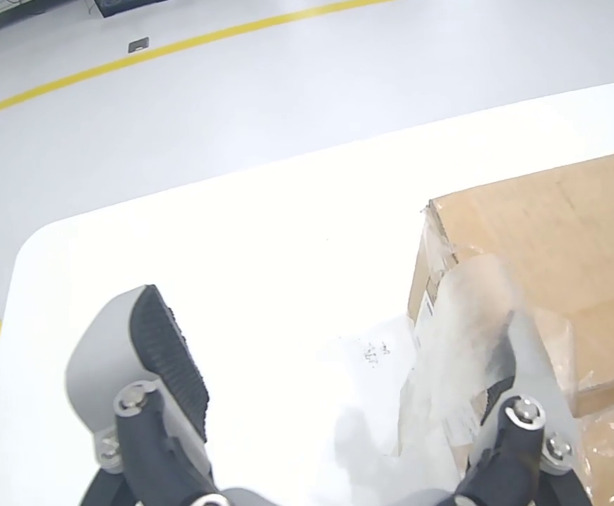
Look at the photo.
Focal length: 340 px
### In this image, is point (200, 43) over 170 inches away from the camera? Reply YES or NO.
NO

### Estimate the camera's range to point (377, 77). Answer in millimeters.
Roughly 1564 millimeters.

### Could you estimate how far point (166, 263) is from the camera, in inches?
Approximately 15.9 inches.

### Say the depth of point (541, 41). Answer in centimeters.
155.4 centimeters from the camera.

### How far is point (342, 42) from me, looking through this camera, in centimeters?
Point (342, 42) sits about 174.8 centimeters away.

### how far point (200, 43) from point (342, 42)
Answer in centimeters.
I'd say 76.4 centimeters.

